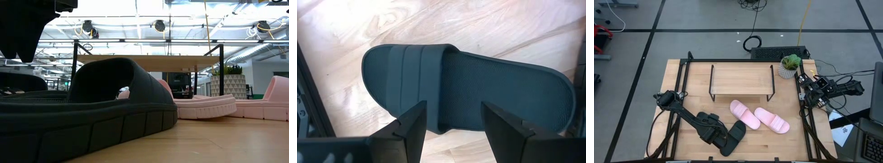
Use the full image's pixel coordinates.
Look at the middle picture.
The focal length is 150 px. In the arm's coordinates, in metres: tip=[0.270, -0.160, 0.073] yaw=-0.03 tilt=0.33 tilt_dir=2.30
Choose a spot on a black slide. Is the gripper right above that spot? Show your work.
Black slide: at (468, 88)
Going straight down, the gripper lands at: (464, 92)
Offset right in the picture ≈ 0.005 m
Offset up in the picture ≈ 0.005 m
Picture right, in the arm's axes = (cos(yaw), sin(yaw)) = (cos(-0.03), sin(-0.03)) = (1.000, -0.030)
Picture up, in the arm's axes = (-sin(yaw), cos(yaw)) = (0.030, 1.000)
Move = offset right · picture right + offset up · picture up = 0.005 · (1.000, -0.030) + 0.005 · (0.030, 1.000) = (0.005, 0.005) m
Target = tip + move = (0.270, -0.160) + (0.005, 0.005) = (0.275, -0.155) m
Distance to move = √(0.005² + 0.005²) = 0.007 m
Lined up (within 0.02 m)? 0.007 < 0.02, so yes
